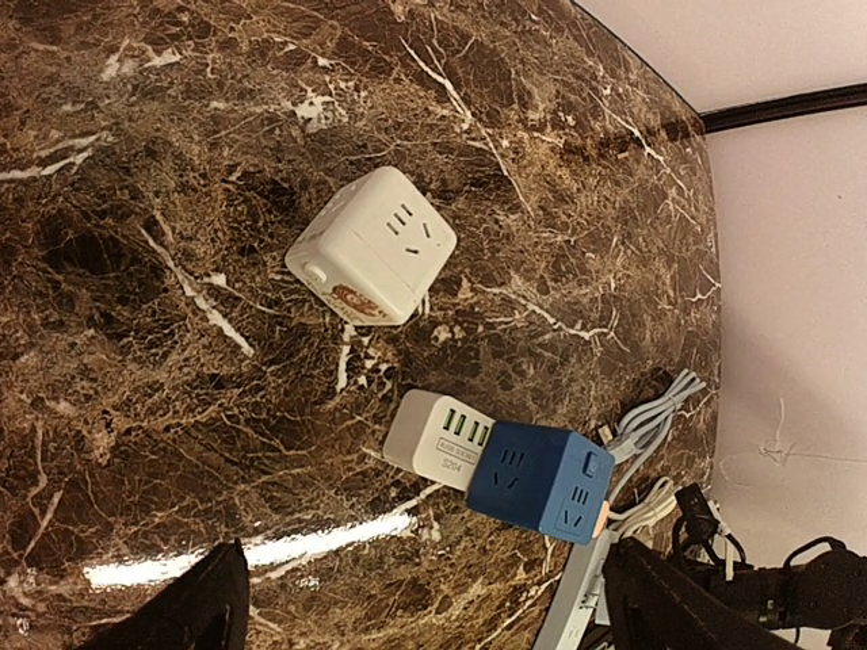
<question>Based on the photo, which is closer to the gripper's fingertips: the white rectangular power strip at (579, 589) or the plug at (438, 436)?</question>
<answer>The plug.</answer>
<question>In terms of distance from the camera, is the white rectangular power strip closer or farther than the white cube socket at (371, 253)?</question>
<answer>Farther.</answer>
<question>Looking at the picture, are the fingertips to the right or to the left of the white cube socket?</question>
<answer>Right.</answer>
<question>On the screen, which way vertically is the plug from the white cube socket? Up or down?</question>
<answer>Down.</answer>
